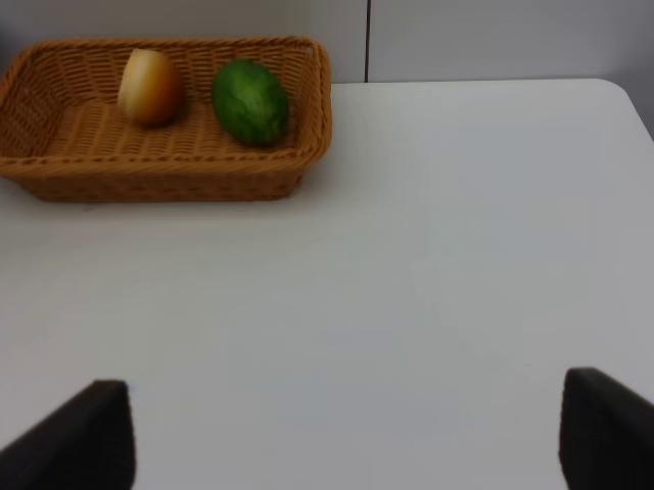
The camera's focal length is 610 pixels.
<question>Which one is closer to the lens, point [238, 458] or point [648, 169], in this image?
A: point [238, 458]
B: point [648, 169]</question>
<answer>A</answer>
<question>I'd like the distance from the camera to point [98, 285].
A: 19 inches
B: 38 inches</question>
<answer>A</answer>
<question>Which sits in front relative to the camera, point [549, 228] or point [78, 112]?
A: point [549, 228]
B: point [78, 112]</question>
<answer>A</answer>
<question>From the camera's point of view, is point [122, 472] more than 2 inches away?
A: No
B: Yes</question>
<answer>B</answer>
<question>For this image, determine the depth of point [416, 326].
A: 18 inches
B: 12 inches</question>
<answer>A</answer>
<question>distance point [238, 458] and point [648, 169]
A: 12 inches
B: 18 inches</question>
<answer>B</answer>
